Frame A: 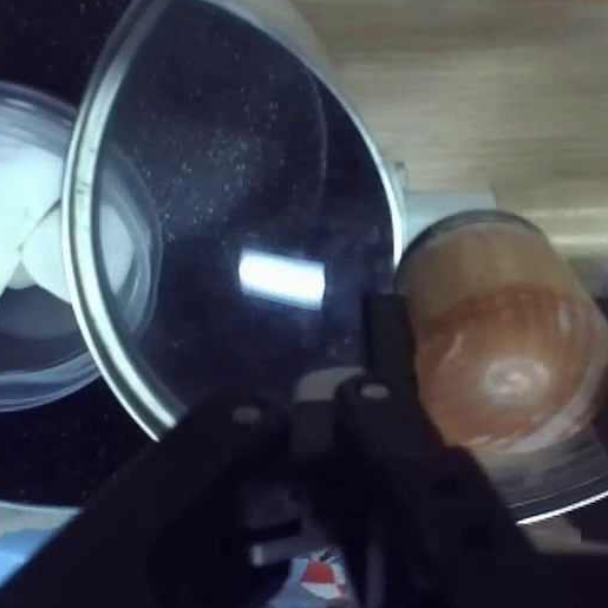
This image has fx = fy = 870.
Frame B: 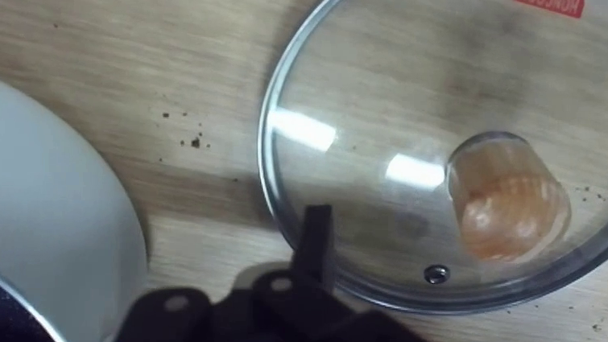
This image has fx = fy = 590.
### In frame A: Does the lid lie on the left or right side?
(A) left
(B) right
B

